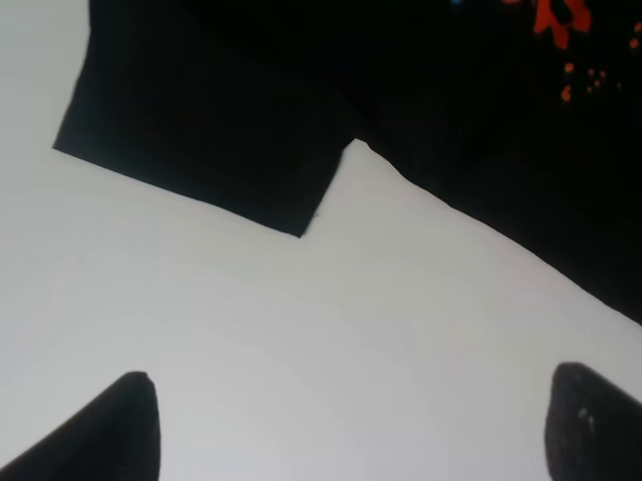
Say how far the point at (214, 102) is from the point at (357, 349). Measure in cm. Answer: The Euclidean distance from the point at (214, 102) to the point at (357, 349) measures 16.7 cm.
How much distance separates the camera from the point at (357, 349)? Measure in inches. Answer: Measured from the camera, the point at (357, 349) is 13.7 in away.
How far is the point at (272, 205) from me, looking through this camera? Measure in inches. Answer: The point at (272, 205) is at a depth of 14.4 in.
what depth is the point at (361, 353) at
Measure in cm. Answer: The estimated depth of the point at (361, 353) from the camera is 34.7 cm.
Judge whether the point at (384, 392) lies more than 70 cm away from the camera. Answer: no
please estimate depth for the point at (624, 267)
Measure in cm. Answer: Relative to the camera, the point at (624, 267) sits at a depth of 34.5 cm.
